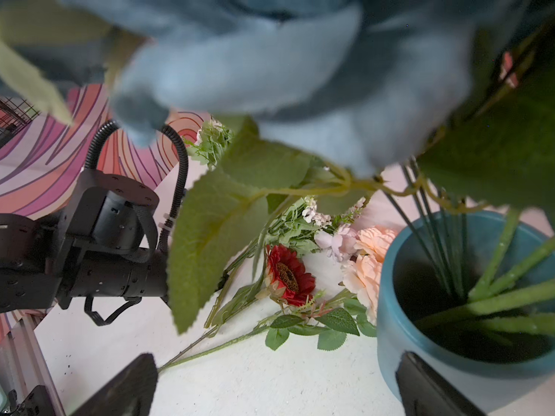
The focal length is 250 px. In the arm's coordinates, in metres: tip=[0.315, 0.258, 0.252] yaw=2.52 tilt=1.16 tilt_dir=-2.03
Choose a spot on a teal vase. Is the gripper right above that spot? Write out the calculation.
Teal vase: pixel (390, 272)
Where the gripper would land: (349, 408)
Gap right in the picture ≈ 0.052 m
Gap up in the picture ≈ 0.041 m
Picture right, in the arm's axes = (cos(yaw), sin(yaw)) = (cos(2.52), sin(2.52)) = (-0.813, 0.582)
Picture up, in the arm's axes = (-sin(yaw), cos(yaw)) = (-0.582, -0.813)
Move = gap right × picture right + gap up × picture up = 0.052 × (-0.813, 0.582) + 0.041 × (-0.582, -0.813) = (-0.066, -0.003) m
Target = tip + move = (0.315, 0.258) + (-0.066, -0.003) = (0.249, 0.255) m
Length of the move = √((-0.066)² + (-0.003)²) = 0.066 m
Lined up (within 0.02 m)? 0.066 ≥ 0.02, so no
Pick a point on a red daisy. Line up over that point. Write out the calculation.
Red daisy: pixel (287, 273)
Where the gripper would land: (349, 408)
Gap right in the picture ≈ -0.055 m
Gap up in the picture ≈ 0.145 m
Picture right, in the arm's axes = (cos(yaw), sin(yaw)) = (cos(2.52), sin(2.52)) = (-0.813, 0.582)
Picture up, in the arm's axes = (-sin(yaw), cos(yaw)) = (-0.582, -0.813)
Move = gap right × picture right + gap up × picture up = -0.055 × (-0.813, 0.582) + 0.145 × (-0.582, -0.813) = (-0.040, -0.150) m
Target = tip + move = (0.315, 0.258) + (-0.040, -0.150) = (0.275, 0.108) m
Length of the move = √((-0.040)² + (-0.150)²) = 0.155 m
Lined up already (within 0.02 m)? 0.155 ≥ 0.02, so no
